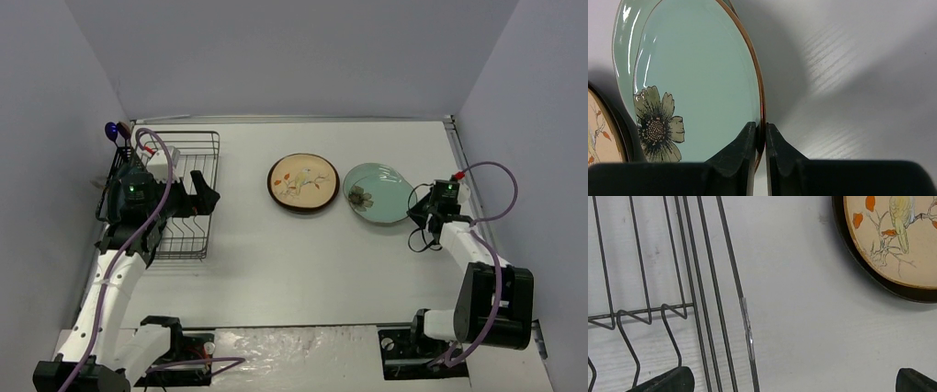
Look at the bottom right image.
* **side shift to align with the bird plate at (908,206):** 13.0 centimeters right.
* **the rack at (718,295) ahead of fingertips along the tool axis:** 17.1 centimeters.
* **sideways alignment to the rack at (718,295):** 8.5 centimeters left.
